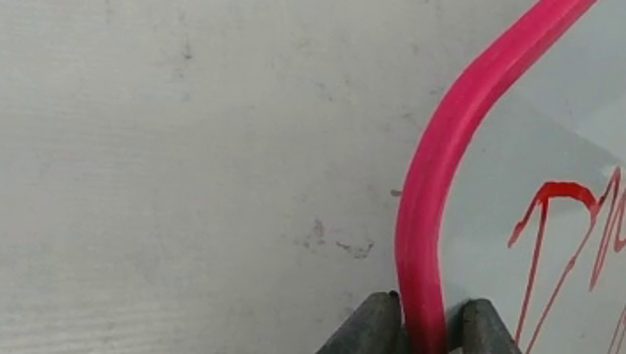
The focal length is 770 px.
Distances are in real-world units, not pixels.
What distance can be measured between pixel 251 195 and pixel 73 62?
9.7 cm

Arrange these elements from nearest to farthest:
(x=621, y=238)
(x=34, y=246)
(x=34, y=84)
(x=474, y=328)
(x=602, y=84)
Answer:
(x=474, y=328), (x=602, y=84), (x=621, y=238), (x=34, y=246), (x=34, y=84)

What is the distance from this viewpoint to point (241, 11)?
40.8cm

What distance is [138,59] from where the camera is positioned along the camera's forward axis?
381 mm

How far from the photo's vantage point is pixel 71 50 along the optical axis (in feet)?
1.220

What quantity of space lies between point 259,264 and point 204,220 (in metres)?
0.032

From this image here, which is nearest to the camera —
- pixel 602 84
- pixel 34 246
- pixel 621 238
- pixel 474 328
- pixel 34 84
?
pixel 474 328

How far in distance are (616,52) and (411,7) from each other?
30.1 cm

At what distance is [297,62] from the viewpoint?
1.337ft

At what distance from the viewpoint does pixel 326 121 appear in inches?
15.77

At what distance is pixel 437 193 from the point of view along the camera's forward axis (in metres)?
0.118

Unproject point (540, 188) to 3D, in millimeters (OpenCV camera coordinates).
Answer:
(45, 2, 148)

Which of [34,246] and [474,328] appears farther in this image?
[34,246]

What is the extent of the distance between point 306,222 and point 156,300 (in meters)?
0.079

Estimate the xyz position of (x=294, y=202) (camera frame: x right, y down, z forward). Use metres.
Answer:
(-0.008, 0.013, 0.378)

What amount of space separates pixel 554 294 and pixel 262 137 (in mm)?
226

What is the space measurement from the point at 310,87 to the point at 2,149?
0.143 meters

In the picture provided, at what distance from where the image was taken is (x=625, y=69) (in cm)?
16.1

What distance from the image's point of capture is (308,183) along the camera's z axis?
0.384m

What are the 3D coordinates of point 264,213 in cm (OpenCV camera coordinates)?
(-2.1, 1.7, 37.1)

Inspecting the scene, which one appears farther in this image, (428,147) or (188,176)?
(188,176)

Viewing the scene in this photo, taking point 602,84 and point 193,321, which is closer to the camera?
point 602,84

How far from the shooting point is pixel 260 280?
0.359 metres
